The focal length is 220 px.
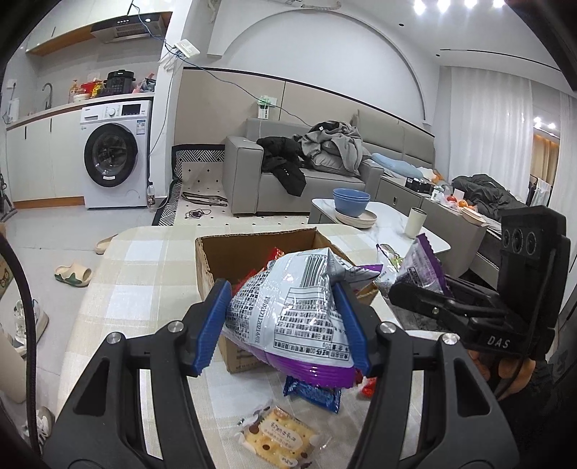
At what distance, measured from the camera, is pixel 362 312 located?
0.282 ft

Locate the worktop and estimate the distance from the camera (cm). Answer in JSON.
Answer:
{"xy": [137, 274], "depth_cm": 36.3}

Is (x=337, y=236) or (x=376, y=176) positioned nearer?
(x=337, y=236)

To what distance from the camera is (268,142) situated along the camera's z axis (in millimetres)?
1647

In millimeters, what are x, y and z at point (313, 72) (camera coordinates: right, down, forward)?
(383, -1836, 2150)

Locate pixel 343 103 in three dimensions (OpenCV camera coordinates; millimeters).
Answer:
(785, -1567, 2426)

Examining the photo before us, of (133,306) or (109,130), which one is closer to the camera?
(133,306)

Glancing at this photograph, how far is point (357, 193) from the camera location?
1058mm

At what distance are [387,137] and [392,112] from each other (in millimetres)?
441

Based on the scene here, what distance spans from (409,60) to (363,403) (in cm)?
395.8

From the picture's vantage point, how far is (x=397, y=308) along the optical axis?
157 millimetres

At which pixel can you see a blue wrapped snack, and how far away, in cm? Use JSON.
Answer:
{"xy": [313, 393], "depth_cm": 21.1}

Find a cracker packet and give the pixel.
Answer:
(275, 436)

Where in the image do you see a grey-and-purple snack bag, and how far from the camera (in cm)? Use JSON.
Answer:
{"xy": [288, 314], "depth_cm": 9.4}

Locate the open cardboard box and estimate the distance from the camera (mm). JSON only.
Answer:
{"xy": [230, 252], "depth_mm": 356}

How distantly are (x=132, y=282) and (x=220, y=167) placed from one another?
2142mm

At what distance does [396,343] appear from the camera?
65mm

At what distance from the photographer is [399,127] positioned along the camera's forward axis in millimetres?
2754

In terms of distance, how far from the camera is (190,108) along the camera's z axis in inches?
75.74

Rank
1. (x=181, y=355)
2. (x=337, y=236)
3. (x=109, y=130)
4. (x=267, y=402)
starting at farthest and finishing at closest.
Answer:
(x=109, y=130) → (x=337, y=236) → (x=267, y=402) → (x=181, y=355)

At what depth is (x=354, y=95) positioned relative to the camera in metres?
2.419

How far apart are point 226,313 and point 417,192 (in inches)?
64.31
